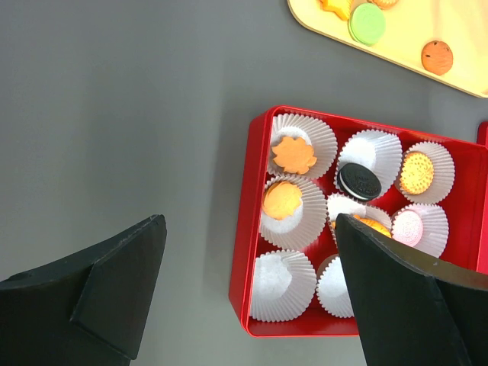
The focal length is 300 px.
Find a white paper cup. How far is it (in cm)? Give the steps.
Location: (285, 280)
Edges: (281, 321), (287, 250)
Size in pixels = √((287 - 281)² + (321 - 250)²) = 71 px
Physical size ≈ 7.0 cm
Distance from the camera = focal length × physical size / size in pixels = 300 × 7.0 / 71 = 29.6 cm
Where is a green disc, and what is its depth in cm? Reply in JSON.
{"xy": [367, 23], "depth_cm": 32.3}
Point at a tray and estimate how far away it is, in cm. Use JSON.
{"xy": [415, 22], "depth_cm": 34.8}
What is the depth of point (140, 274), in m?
0.117
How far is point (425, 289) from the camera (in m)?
0.070
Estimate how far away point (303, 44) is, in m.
0.314
